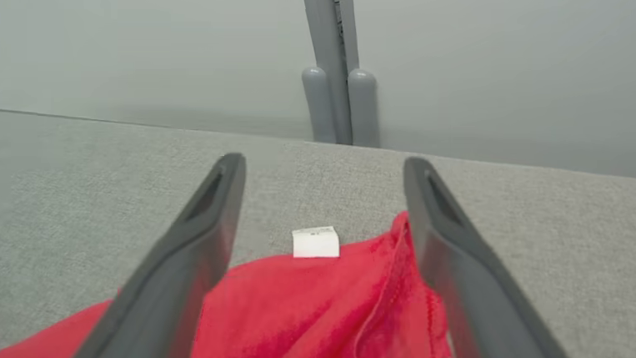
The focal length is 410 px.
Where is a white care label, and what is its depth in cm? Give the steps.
Position in the image: (314, 239)
Opposite edges: (293, 242), (338, 241)
Span in pixels = √((338 - 293)² + (242 - 241)²) = 45 px
Real span ≈ 2.7 cm
Depth = focal length × real span / span in pixels = 410 × 2.7 / 45 = 24.6 cm
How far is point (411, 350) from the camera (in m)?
0.186
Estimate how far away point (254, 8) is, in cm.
55.9
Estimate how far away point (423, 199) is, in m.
0.091
